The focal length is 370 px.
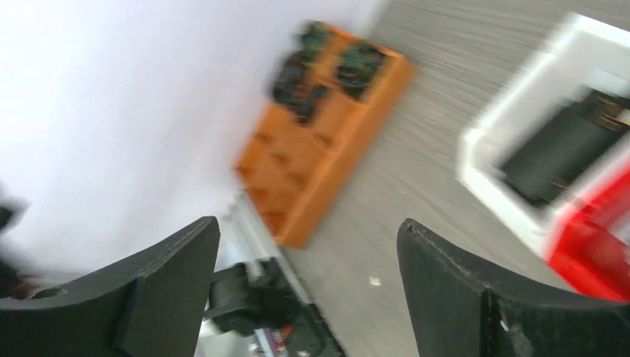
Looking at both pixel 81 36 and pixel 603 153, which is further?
pixel 81 36

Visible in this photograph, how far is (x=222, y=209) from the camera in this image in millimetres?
841

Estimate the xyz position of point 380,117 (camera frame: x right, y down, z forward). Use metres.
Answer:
(0.097, -0.090, 0.557)

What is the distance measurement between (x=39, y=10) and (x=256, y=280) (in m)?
0.52

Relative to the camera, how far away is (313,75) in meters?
0.66

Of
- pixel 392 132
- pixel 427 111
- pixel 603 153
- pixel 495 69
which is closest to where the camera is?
pixel 603 153

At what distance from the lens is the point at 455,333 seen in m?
0.09

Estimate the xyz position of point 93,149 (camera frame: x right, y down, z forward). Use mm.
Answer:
(-388, -50, 644)

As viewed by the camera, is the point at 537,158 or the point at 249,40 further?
the point at 249,40

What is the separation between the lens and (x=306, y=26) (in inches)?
27.69

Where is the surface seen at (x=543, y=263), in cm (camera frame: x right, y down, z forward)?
(22.2, 8.3, 35.9)

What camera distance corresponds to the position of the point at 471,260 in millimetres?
96

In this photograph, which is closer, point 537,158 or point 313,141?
point 537,158

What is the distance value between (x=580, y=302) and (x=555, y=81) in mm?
355

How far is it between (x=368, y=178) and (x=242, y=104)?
0.32 m

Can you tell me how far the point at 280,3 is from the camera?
2.173 feet

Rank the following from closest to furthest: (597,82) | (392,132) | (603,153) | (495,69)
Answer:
(603,153), (597,82), (495,69), (392,132)

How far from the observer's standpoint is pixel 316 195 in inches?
22.84

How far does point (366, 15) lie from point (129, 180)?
541 mm

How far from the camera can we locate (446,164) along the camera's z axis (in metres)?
0.47

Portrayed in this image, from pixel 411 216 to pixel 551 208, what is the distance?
164mm

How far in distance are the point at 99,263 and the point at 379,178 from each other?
61.2cm

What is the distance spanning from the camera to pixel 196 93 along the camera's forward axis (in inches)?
26.70
